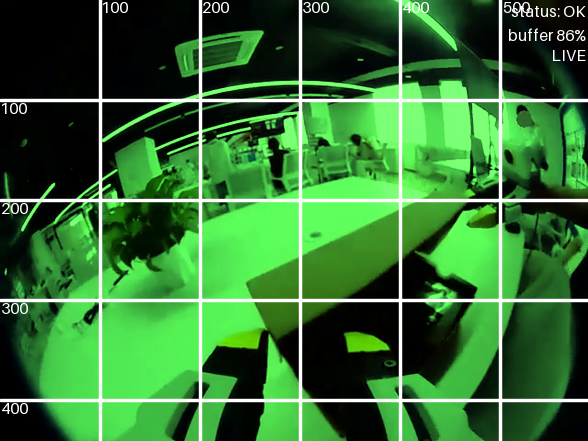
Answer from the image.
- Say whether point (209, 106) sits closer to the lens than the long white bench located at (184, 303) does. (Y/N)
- N
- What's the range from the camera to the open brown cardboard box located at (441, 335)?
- 0.6ft
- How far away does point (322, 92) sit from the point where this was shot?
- 14.4ft
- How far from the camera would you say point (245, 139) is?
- 18.3ft
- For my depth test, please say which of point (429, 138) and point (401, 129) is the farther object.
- point (401, 129)
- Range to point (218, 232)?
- 2.7ft
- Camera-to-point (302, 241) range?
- 2.0ft
